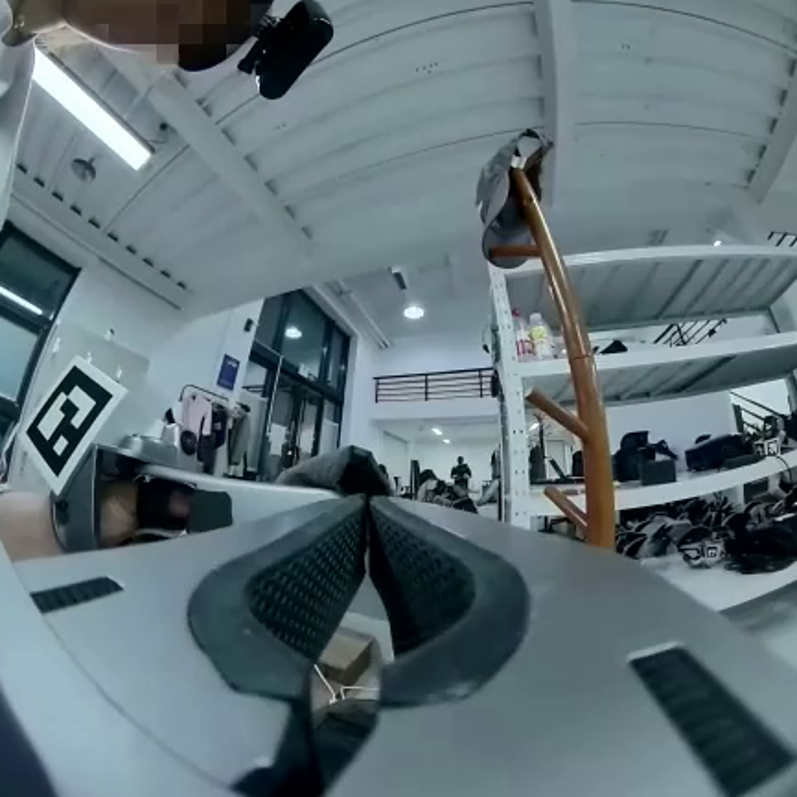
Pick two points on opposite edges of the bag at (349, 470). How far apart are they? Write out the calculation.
Real size ≈ 5.4 cm
Opposite edges: (292, 467), (386, 472)
Size in pixels = √((386 − 292)² + (472 − 467)²) = 94 px
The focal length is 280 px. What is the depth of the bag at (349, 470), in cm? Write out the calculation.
Depth = focal length × real size / size in pixels = 280 × 5.4 / 94 = 16.1 cm
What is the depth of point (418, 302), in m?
5.797
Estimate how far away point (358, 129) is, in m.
1.375
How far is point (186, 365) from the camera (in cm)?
297.9
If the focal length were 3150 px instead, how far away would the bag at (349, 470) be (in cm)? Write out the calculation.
Depth = focal length × real size / size in pixels = 3150 × 5.4 / 94 = 181.0 cm
